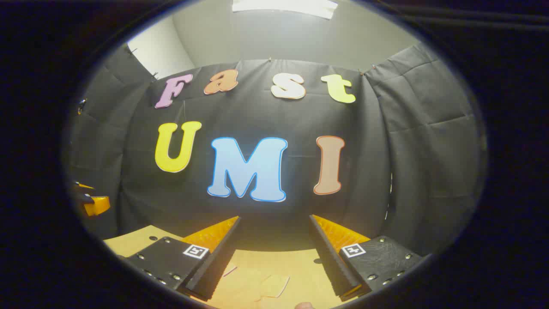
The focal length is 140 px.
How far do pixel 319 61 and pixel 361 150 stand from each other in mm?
1184

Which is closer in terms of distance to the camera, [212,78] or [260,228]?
[260,228]

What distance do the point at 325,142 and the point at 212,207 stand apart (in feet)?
2.091

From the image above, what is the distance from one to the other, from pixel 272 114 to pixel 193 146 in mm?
454

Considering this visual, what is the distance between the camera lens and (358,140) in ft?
2.071

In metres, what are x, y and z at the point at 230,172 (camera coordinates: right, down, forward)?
(-0.199, 0.073, 0.591)

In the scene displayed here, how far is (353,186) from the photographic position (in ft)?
1.896

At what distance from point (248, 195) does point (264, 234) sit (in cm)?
23.2

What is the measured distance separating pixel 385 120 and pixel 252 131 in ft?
2.631

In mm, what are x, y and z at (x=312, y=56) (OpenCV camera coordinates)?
(381, -1201, 1008)

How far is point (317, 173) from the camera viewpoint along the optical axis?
1.955 ft

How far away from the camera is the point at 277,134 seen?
2.100 feet

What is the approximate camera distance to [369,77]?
74.2cm

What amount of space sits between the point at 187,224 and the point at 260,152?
0.584 m

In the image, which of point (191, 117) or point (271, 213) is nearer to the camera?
point (271, 213)

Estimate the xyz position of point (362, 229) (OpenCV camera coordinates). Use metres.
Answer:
(0.463, 0.432, 0.524)

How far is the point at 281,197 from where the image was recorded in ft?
1.857

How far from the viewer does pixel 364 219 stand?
53.5cm

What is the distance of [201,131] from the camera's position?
647 millimetres

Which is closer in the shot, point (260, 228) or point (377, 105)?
point (260, 228)

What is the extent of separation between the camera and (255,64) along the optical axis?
82.8 centimetres
